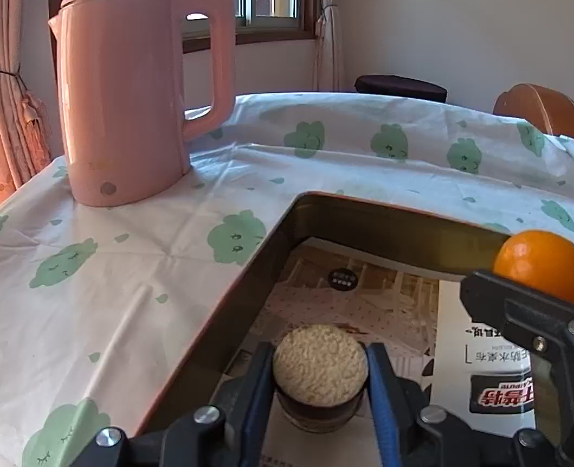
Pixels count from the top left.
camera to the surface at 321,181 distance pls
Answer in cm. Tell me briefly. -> Looks like 30.8 cm.
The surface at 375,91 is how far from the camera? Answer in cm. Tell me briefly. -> The camera is 184.7 cm from the surface at 375,91.
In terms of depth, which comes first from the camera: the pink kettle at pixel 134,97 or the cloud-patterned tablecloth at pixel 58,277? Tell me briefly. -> Closer: the cloud-patterned tablecloth
